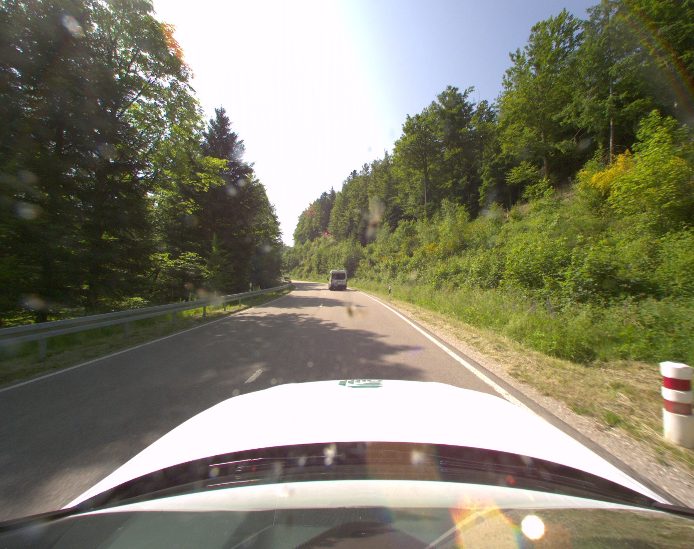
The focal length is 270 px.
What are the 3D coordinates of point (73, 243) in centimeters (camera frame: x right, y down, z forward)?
(-1137, -126, 1179)

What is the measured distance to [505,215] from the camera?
112 ft

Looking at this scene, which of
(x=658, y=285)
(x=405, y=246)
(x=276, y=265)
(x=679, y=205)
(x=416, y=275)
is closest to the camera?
(x=658, y=285)

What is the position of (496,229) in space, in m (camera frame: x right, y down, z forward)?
(14.53, -4.27, 25.61)

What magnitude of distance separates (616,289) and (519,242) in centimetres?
1563

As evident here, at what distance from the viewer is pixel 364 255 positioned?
207 ft

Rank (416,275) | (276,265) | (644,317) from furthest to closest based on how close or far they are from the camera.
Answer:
(276,265), (416,275), (644,317)

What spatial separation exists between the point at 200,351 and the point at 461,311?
340 inches

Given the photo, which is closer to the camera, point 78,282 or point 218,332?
point 218,332

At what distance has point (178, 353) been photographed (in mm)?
6006

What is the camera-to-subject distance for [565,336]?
241 inches

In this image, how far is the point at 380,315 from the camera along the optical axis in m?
11.1

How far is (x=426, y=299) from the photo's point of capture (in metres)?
15.6

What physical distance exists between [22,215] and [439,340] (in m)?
13.8

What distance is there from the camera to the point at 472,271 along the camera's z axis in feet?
52.7

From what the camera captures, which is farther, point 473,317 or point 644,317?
point 473,317

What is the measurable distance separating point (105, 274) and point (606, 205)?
85.1 feet

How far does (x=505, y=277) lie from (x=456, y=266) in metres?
8.45

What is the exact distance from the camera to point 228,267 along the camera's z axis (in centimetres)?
2427

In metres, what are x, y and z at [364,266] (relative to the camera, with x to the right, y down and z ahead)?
(3.44, -1.52, 50.73)

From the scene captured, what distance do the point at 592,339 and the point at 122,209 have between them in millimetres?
17985

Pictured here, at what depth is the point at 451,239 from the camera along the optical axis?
101ft

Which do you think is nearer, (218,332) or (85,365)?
(85,365)
